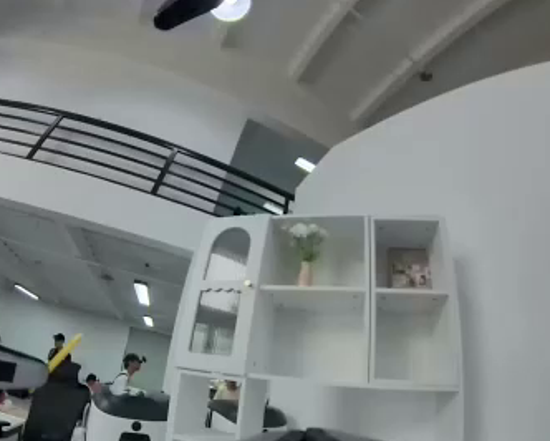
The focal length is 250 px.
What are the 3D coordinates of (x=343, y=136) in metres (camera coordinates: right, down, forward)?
(1.272, -1.648, 4.838)

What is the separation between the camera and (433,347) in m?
0.758

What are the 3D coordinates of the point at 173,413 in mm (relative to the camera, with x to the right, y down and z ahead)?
(-398, 659, 699)

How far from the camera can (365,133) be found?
2427 mm

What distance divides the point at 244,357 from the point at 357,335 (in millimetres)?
472

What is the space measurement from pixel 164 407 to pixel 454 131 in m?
2.324

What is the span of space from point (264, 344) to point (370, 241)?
57.2 cm

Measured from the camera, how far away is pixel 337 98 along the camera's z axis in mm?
5063

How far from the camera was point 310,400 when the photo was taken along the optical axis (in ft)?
4.431

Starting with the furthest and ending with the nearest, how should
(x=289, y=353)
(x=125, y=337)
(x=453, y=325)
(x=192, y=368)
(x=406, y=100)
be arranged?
(x=125, y=337) > (x=406, y=100) > (x=289, y=353) > (x=192, y=368) > (x=453, y=325)

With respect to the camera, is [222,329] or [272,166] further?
[272,166]

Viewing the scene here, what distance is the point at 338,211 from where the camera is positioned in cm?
215.3

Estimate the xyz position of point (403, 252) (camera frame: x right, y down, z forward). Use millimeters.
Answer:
(574, 122, 1034)

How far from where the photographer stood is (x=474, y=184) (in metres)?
1.036

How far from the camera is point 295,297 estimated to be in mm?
919

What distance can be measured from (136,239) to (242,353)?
6.658 feet

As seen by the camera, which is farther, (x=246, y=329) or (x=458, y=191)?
(x=458, y=191)

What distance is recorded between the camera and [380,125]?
7.292ft

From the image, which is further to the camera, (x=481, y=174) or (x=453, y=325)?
(x=481, y=174)

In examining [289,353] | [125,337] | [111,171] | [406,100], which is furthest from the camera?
[125,337]

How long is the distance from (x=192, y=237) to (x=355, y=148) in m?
1.800

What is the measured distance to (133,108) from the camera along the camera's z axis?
10.740 feet

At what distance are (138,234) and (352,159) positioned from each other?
82.88 inches
